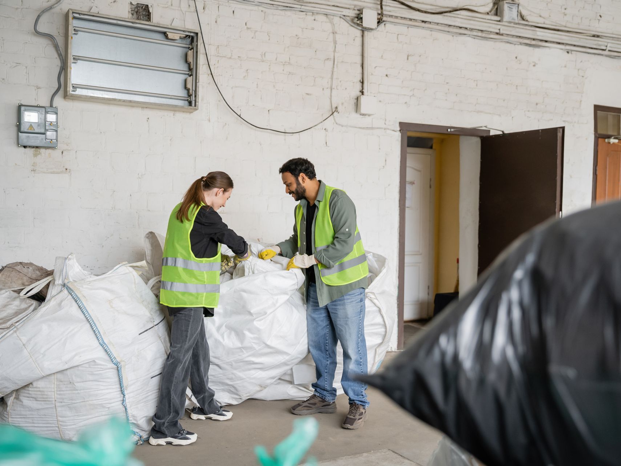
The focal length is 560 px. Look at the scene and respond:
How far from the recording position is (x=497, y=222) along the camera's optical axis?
17.7ft

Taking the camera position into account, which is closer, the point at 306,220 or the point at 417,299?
the point at 306,220

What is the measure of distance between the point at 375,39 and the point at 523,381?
454 centimetres

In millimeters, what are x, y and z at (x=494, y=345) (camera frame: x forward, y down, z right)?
(755, 152, 250)

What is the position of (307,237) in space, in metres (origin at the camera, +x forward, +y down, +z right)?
(3.60, 0.03, -0.02)

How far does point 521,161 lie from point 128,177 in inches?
133

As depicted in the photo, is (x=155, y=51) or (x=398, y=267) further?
(x=398, y=267)

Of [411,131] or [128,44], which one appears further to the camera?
[411,131]

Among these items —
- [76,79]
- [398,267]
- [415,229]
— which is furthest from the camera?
[415,229]

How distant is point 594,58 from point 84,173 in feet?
16.6

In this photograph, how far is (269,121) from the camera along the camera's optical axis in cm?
453

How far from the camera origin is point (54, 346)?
2740mm

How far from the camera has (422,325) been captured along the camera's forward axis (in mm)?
6226

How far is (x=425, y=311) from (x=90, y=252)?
3911 mm

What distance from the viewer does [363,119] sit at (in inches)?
191

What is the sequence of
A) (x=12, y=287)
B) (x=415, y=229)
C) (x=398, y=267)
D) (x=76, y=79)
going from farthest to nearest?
(x=415, y=229)
(x=398, y=267)
(x=76, y=79)
(x=12, y=287)

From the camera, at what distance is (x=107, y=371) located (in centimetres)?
285

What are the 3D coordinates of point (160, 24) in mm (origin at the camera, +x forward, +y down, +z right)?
(4113, -1521, -1093)

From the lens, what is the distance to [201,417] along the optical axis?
11.0 feet

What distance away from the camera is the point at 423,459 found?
2.83 meters

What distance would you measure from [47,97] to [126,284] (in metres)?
1.67

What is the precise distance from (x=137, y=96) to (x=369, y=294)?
2208 mm

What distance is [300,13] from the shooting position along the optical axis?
459 centimetres
